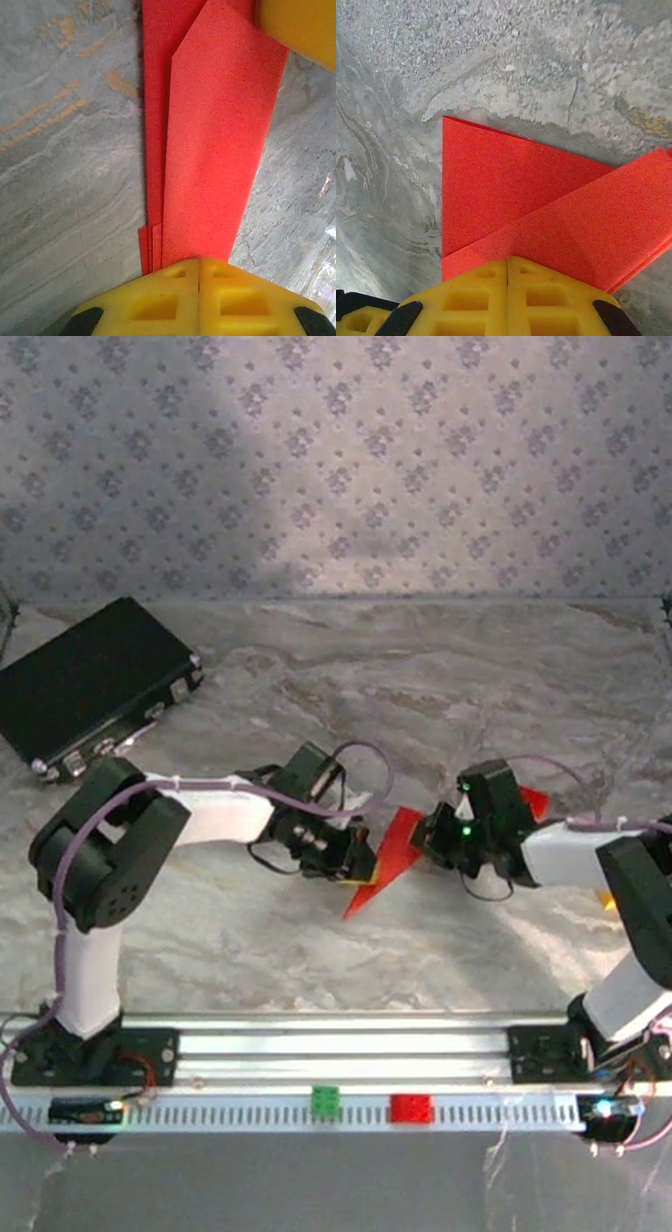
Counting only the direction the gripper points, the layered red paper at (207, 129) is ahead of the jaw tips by 7 millimetres.
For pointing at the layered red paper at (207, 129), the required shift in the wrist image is up.
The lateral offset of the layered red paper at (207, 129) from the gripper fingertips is 3 millimetres right.
